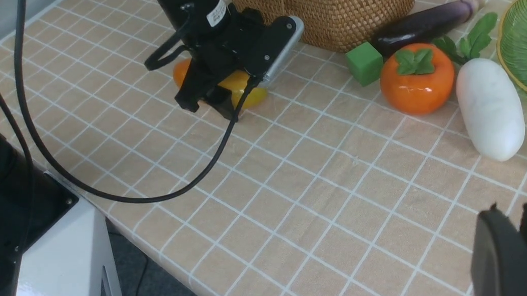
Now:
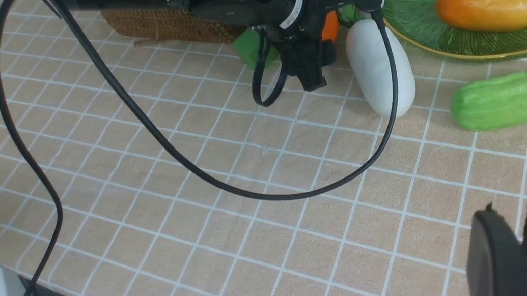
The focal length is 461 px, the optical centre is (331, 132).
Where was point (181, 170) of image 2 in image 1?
[273, 160]
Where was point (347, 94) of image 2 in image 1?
[447, 127]
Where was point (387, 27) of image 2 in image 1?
[505, 70]
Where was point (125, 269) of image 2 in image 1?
[204, 238]
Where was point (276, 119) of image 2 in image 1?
[371, 134]
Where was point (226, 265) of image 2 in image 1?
[298, 260]
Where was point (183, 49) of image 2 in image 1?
[296, 48]
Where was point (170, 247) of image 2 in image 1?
[249, 229]
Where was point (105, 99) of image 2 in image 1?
hidden
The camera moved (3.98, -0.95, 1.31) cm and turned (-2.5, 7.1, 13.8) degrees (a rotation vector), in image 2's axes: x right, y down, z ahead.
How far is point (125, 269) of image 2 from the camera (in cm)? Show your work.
Match in image 1: (204, 238)
Lens distortion: small
Corrected for the turn = (204, 238) rotated by (2.5, -7.1, -13.8) degrees = (170, 256)
Parallax in x = 170 - 125 = 45 px
Pixels from centre = 170 - 331 = -161 px
Depth = (focal length * move right - pixels from centre * move ahead) / parallax = (461 * 3.98 - (-161) * 1.31) / 45 = (1834.78 - (-210.91)) / 45 = 2045.69 / 45 = 45.5 cm
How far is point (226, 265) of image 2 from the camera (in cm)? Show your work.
Match in image 1: (298, 260)
Lens distortion: small
Corrected for the turn = (298, 260) rotated by (2.5, -7.1, -13.8) degrees = (270, 251)
Parallax in x = 270 - 226 = 44 px
Pixels from centre = 270 - 331 = -61 px
Depth = (focal length * move right - pixels from centre * move ahead) / parallax = (461 * 3.98 - (-61) * 1.31) / 44 = (1834.78 - (-79.91)) / 44 = 1914.69 / 44 = 43.5 cm
